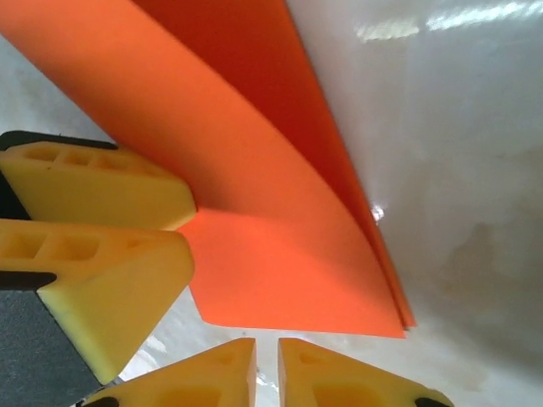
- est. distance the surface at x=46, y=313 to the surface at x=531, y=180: 96mm.
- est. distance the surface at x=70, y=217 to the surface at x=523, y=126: 123mm.
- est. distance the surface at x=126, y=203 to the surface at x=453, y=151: 96mm.
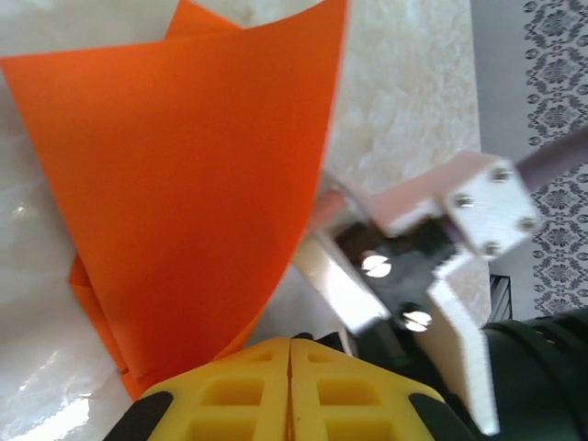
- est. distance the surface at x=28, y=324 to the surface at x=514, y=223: 126mm.
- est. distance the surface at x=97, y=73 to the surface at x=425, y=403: 105mm.
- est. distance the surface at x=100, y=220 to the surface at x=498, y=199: 100mm.
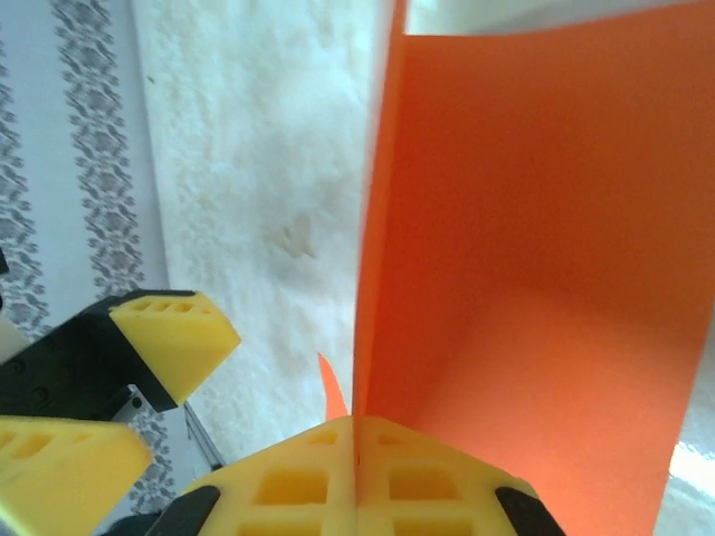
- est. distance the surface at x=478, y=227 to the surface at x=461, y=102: 39mm.
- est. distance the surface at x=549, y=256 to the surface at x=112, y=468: 134mm.
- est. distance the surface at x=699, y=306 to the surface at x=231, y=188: 323mm.
